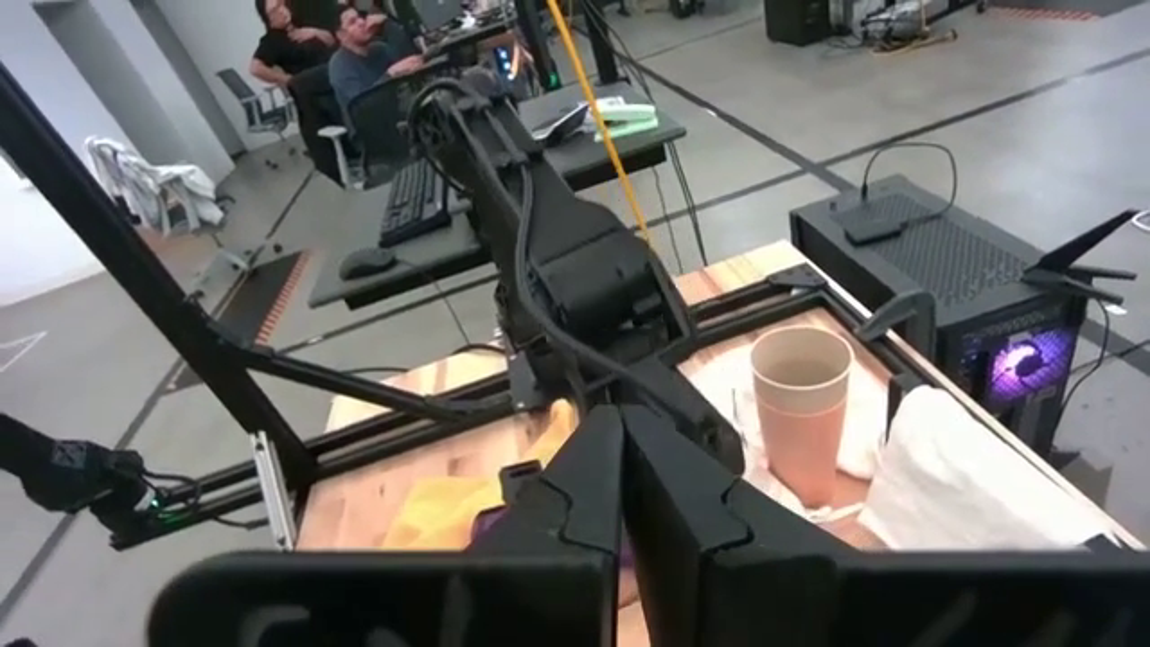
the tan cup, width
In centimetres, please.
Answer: 6.7 cm.
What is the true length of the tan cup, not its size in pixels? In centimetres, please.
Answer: 15.8 cm.
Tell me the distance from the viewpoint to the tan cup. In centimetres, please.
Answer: 51.7 cm.
